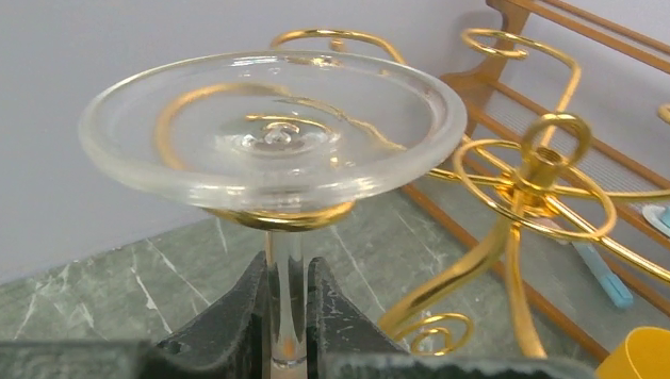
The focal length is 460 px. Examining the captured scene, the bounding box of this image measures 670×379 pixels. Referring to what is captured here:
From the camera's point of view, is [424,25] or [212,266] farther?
[424,25]

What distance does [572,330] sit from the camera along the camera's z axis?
21.09 inches

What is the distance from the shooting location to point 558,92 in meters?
0.711

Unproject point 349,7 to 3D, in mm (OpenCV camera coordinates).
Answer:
(16, -201, 521)

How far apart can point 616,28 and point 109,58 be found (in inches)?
22.82

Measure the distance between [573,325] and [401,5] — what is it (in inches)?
17.04

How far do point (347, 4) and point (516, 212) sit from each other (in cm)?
41.9

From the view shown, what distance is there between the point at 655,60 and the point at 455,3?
0.250 metres

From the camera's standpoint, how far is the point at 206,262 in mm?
515

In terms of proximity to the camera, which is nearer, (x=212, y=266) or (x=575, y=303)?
(x=212, y=266)

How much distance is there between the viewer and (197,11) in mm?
413

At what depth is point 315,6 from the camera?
0.491 metres

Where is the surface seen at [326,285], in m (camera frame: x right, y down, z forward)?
(-0.002, 0.024, 0.113)

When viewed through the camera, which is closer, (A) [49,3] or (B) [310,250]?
(A) [49,3]

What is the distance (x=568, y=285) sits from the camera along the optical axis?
612 mm

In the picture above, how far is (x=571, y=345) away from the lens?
53.6cm

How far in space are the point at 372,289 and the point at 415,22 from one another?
0.343 metres

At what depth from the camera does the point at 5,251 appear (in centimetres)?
42.0

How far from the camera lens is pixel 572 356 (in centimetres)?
52.7

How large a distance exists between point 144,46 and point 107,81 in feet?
0.146

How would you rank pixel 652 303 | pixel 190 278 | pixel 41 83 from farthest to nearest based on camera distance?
pixel 652 303, pixel 190 278, pixel 41 83

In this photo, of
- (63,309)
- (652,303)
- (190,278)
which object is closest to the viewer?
(63,309)

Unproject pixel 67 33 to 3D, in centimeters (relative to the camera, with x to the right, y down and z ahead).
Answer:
(-20.9, -12.2, 35.4)
